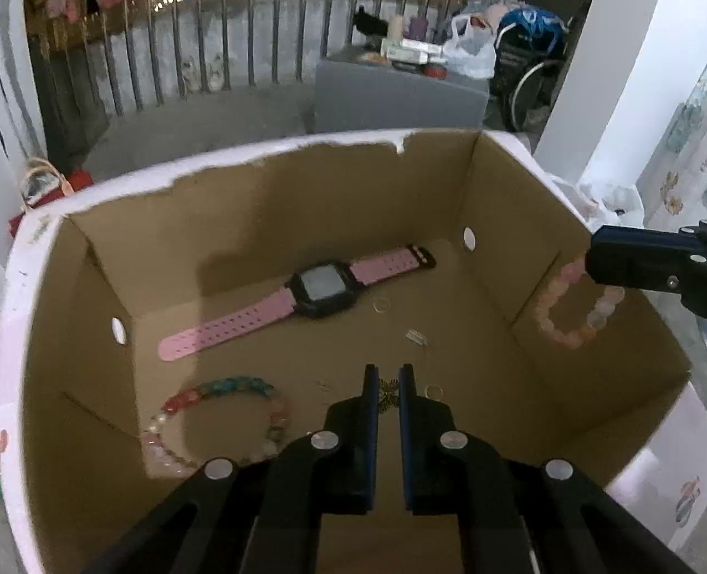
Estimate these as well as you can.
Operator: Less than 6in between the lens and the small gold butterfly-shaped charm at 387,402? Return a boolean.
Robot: false
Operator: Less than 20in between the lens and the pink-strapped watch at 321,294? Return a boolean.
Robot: true
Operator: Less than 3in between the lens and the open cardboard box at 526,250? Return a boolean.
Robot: false
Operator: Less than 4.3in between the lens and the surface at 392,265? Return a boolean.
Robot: false
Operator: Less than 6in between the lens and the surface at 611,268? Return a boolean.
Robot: true
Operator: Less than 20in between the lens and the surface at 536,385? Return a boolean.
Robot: true
